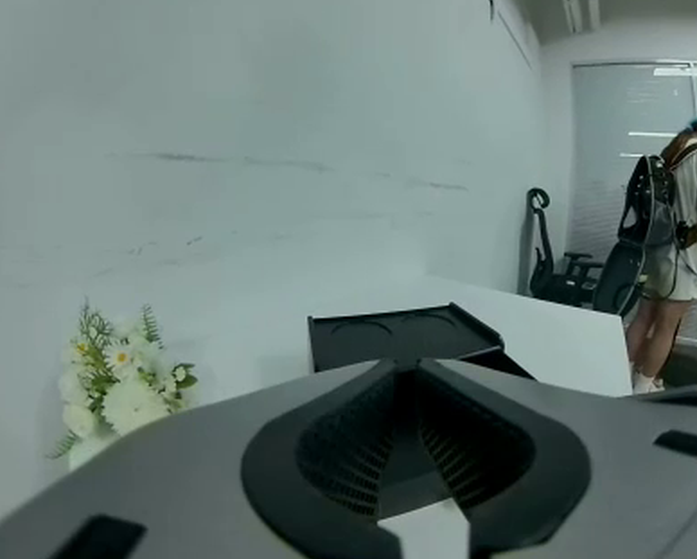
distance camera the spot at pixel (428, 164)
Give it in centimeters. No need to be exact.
75 cm
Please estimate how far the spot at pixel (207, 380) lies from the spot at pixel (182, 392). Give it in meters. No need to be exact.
0.04 m
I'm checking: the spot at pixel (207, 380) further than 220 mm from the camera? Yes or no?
yes
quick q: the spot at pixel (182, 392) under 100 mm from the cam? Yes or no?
no
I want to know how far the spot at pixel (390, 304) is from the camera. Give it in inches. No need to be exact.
25 in
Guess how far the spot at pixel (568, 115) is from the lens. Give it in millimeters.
1606 mm
